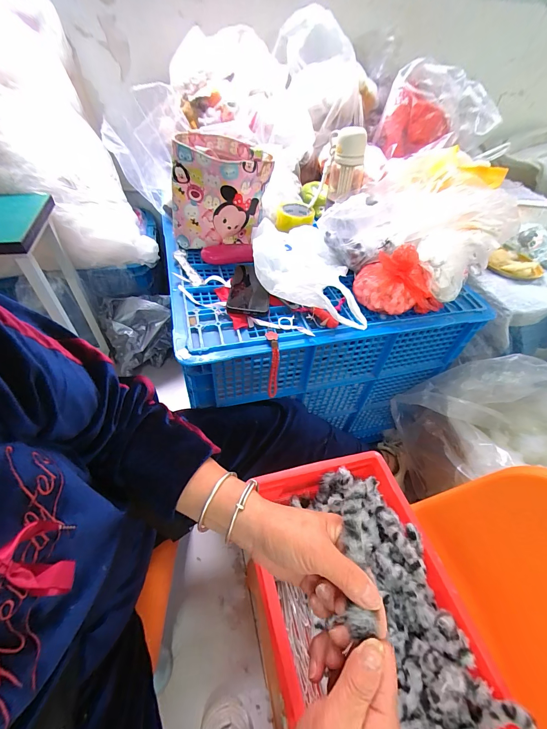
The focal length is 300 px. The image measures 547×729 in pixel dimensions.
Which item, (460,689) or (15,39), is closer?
(460,689)

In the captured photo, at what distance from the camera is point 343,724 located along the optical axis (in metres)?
0.20

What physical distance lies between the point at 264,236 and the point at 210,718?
89.7 centimetres

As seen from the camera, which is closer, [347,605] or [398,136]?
[347,605]

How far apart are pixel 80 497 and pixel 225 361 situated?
0.30 metres

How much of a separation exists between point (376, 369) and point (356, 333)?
0.15m

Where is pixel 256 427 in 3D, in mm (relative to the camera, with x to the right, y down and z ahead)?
(-34, 124, 597)

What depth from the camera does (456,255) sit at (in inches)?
23.86

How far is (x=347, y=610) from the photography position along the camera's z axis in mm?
245

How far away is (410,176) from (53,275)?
96.5 cm

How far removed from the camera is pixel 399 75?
3.018ft

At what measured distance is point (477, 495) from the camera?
0.43m

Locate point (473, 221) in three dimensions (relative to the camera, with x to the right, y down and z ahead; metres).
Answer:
(0.378, -0.272, 0.576)

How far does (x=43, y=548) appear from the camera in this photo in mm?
228

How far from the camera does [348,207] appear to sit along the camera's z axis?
563 mm

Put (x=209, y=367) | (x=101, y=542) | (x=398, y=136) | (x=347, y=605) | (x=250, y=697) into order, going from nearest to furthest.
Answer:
1. (x=347, y=605)
2. (x=101, y=542)
3. (x=209, y=367)
4. (x=250, y=697)
5. (x=398, y=136)

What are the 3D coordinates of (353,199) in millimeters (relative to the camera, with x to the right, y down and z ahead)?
(144, -299, 550)

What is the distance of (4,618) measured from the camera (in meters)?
0.21

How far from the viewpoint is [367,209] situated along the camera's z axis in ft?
1.82

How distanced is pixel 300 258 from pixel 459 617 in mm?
632

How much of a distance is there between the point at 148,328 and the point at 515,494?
0.99 m

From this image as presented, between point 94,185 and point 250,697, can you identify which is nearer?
point 250,697

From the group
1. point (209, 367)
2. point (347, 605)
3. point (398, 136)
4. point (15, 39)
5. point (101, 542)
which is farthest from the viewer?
point (398, 136)
